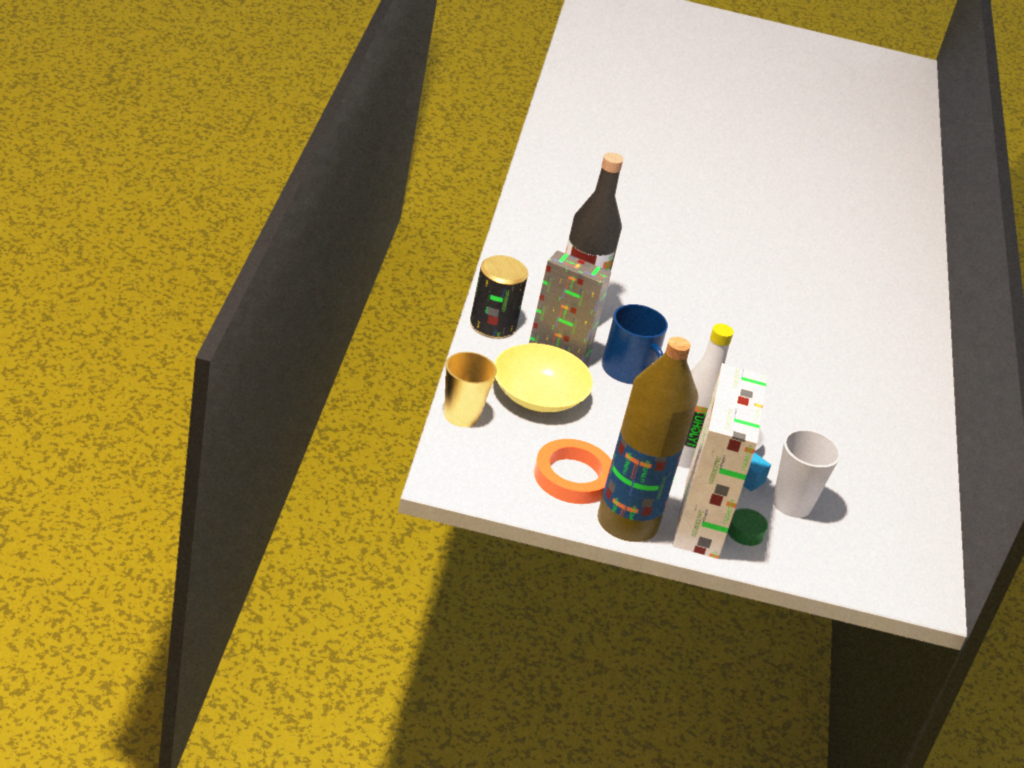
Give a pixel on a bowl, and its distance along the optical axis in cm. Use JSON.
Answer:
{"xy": [543, 377], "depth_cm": 277.8}

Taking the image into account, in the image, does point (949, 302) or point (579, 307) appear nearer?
point (579, 307)

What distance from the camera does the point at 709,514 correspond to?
8.164 ft

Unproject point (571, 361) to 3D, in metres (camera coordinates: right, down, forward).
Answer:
(0.090, -0.034, 2.775)

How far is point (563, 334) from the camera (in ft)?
9.139

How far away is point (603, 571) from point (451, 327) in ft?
2.561

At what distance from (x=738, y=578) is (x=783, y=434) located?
346 mm

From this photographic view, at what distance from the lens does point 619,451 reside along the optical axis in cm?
246.6

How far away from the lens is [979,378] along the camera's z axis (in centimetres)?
279.3

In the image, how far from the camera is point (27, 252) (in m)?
3.995

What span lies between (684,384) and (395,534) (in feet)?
4.048

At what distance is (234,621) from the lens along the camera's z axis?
322.6cm

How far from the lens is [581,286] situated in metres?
2.726

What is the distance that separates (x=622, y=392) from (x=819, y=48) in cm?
135.6

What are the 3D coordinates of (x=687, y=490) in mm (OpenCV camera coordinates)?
(242, 147, 2538)

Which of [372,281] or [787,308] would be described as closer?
[787,308]

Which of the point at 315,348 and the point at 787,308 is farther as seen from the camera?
the point at 315,348

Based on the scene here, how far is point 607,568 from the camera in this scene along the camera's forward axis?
3.532 m
